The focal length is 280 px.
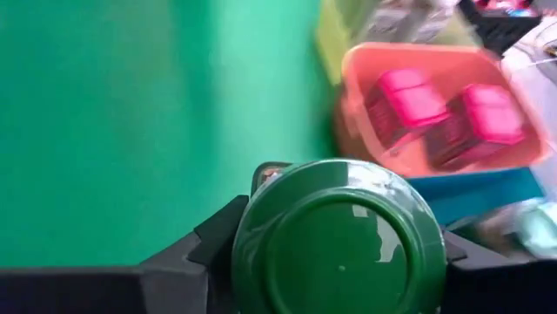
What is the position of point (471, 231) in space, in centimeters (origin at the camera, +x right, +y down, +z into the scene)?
(15.9, 6.2, 23.6)

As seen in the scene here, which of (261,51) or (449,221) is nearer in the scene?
(449,221)

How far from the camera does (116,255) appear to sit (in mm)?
232

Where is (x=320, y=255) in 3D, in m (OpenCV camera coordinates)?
(0.008, 0.020, 0.057)

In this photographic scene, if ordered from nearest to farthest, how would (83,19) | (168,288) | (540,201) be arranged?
1. (168,288)
2. (540,201)
3. (83,19)

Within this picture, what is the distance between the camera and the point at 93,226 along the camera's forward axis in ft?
0.782

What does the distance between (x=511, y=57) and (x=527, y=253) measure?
96.75 inches

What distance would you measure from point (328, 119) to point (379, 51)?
0.093 meters

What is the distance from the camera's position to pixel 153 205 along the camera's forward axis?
10.08 inches

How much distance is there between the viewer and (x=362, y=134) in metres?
0.258

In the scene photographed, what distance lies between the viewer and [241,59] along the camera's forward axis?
0.355 metres

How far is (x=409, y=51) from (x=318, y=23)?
0.139 meters

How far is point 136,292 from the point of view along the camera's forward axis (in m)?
0.037

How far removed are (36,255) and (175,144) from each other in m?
0.141

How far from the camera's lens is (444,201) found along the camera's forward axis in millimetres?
318

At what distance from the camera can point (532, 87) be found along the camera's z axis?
6.150 ft

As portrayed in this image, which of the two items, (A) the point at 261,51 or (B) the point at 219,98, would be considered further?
(A) the point at 261,51

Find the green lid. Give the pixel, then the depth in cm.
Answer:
(337, 235), 5.8 cm
